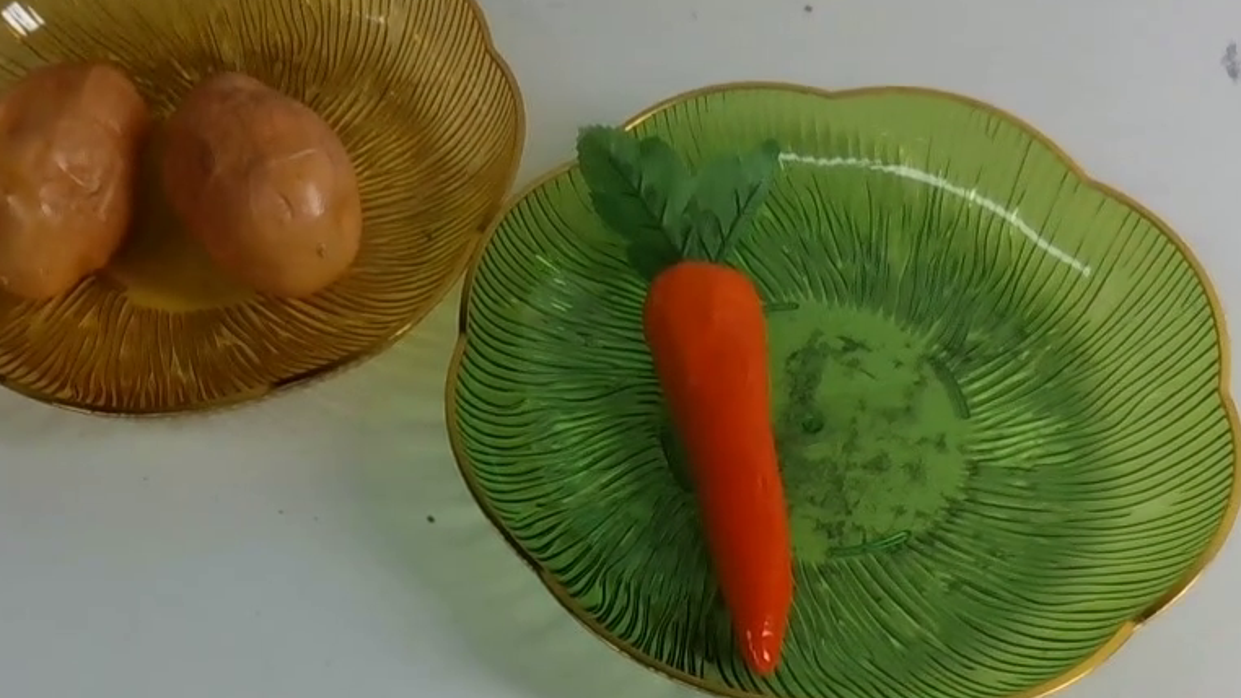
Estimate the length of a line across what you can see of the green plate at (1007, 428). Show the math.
True size ≈ 24.6 cm
Opposite edges: (448, 390), (1233, 412)
Size in pixels = √((1233 − 448)² + (412 − 390)²) = 785 px
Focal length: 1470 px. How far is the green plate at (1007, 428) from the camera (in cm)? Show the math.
Depth = focal length × true size ÷ size in pixels = 1470 × 24.6 ÷ 785 = 46.1 cm
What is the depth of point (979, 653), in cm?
45.6
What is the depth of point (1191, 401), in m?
0.47
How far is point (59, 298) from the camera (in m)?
0.55
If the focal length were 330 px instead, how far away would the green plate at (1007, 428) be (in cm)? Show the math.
Depth = focal length × true size ÷ size in pixels = 330 × 24.6 ÷ 785 = 10.3 cm
